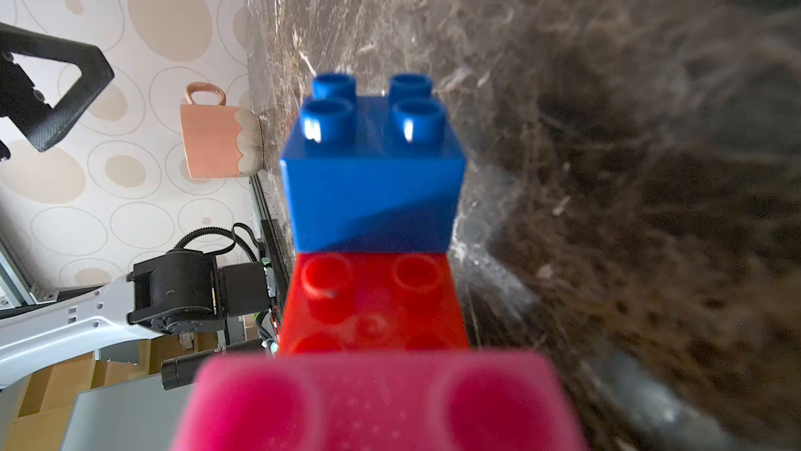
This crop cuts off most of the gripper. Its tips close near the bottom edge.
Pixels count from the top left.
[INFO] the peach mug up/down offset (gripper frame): 2 centimeters up
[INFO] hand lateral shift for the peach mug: 20 centimeters left
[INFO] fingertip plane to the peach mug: 37 centimeters
